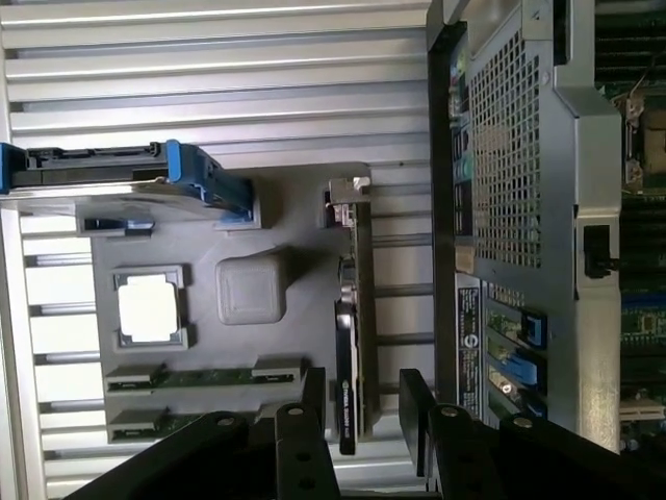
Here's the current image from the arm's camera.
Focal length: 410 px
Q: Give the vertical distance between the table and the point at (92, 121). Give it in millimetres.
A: 0
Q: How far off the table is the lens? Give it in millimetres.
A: 322
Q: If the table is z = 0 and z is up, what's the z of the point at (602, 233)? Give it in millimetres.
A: 171
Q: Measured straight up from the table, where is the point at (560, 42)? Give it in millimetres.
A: 156
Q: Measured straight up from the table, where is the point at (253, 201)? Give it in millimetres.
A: 43
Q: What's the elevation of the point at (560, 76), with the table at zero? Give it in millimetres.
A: 157
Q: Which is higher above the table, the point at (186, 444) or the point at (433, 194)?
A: point at (186, 444)
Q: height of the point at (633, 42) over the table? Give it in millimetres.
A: 24
